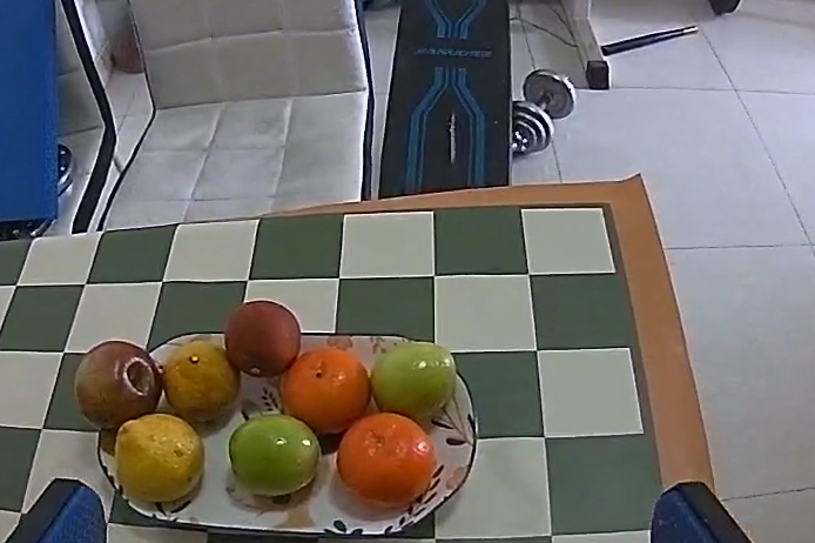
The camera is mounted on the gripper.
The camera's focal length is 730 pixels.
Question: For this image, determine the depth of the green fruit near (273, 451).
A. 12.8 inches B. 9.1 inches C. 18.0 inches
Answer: C

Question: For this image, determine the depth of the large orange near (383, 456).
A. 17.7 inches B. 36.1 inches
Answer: A

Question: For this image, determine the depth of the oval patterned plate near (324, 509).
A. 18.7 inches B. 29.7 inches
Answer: A

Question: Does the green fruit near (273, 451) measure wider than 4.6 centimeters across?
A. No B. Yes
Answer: B

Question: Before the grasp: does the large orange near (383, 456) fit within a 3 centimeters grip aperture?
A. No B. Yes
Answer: A

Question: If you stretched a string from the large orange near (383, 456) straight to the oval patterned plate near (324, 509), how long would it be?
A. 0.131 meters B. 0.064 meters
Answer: B

